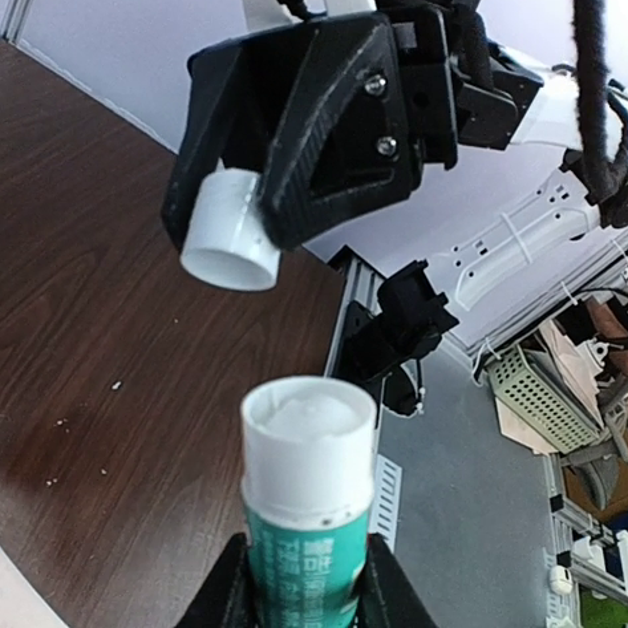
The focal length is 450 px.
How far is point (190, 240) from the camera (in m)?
0.098
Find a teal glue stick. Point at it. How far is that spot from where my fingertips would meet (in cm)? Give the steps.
Where the fingertips would meet: pixel (306, 554), depth ≈ 9.3 cm
Teal glue stick: pixel (308, 428), depth ≈ 6.0 cm
Forward = object depth - fingertip depth = 6.0 - 9.3 = -3.3 cm
Right of the fingertips ≈ 0.0 cm
Down from the fingertips ≈ -3.8 cm
Distance = √(forward² + right² + down²) = √((-3.3)² + 0.0² + (-3.8)²) = 5.0 cm
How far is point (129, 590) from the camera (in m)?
0.257
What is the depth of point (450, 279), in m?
0.440
